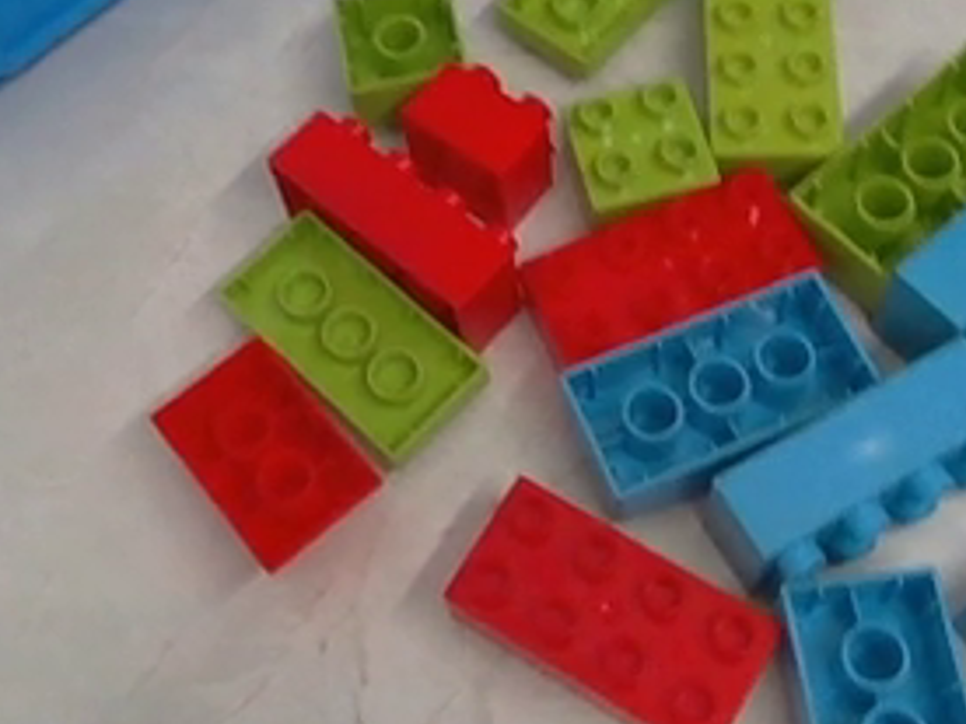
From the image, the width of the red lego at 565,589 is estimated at 3.2cm.
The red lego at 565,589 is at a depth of 28.8cm.
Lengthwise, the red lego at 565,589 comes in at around 6.2cm.
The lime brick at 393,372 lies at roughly 32.6cm from the camera.
